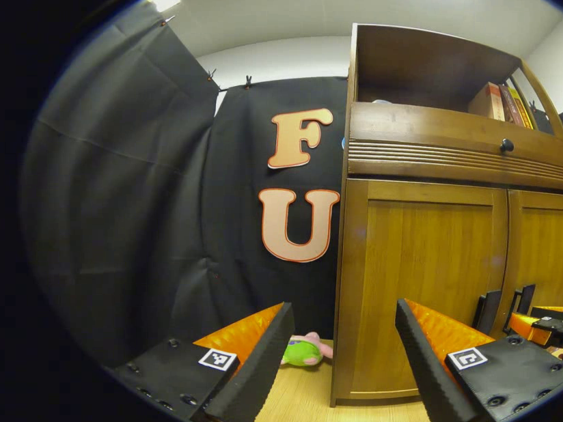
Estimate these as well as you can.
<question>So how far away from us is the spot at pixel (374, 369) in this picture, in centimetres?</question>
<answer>27.0cm</answer>
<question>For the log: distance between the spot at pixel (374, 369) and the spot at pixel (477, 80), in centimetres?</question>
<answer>106.7cm</answer>
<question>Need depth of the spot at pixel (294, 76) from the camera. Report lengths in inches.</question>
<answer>41.5in</answer>
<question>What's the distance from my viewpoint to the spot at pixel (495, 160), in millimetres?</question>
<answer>227mm</answer>
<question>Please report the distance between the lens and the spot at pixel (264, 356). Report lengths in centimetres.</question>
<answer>8.8cm</answer>
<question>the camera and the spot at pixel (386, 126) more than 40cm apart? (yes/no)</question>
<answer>No</answer>
